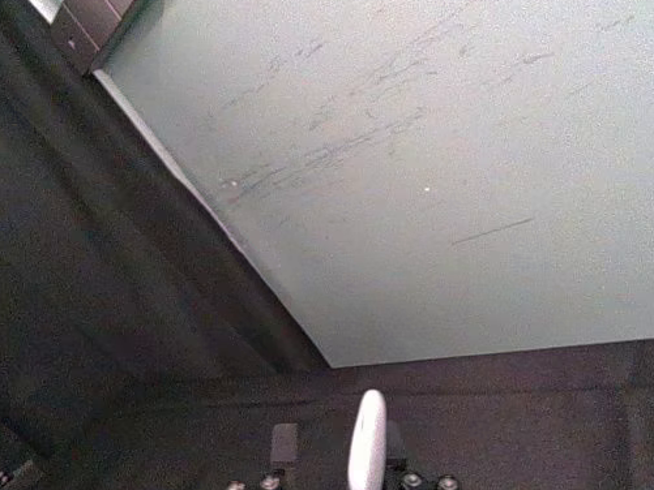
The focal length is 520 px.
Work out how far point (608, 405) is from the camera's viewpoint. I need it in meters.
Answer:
0.311 meters.
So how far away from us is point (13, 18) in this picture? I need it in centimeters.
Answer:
82.9 centimeters.
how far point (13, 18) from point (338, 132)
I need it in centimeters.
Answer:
59.0 centimeters.
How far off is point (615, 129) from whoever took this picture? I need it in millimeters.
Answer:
560 millimeters.
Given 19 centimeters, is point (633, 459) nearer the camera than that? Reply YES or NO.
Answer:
NO.
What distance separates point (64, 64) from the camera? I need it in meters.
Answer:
0.848 meters.
